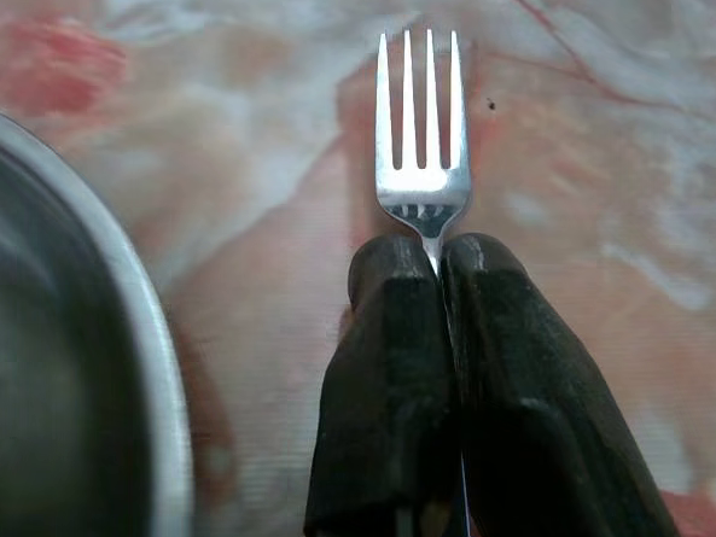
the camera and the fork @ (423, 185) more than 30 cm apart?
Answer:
no
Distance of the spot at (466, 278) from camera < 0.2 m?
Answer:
yes
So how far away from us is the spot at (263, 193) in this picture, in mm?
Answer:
approx. 131 mm
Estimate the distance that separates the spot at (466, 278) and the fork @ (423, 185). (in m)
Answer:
approx. 0.061 m
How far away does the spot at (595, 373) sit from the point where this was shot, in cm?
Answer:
approx. 6.5 cm
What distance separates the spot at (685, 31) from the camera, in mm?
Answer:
approx. 193 mm
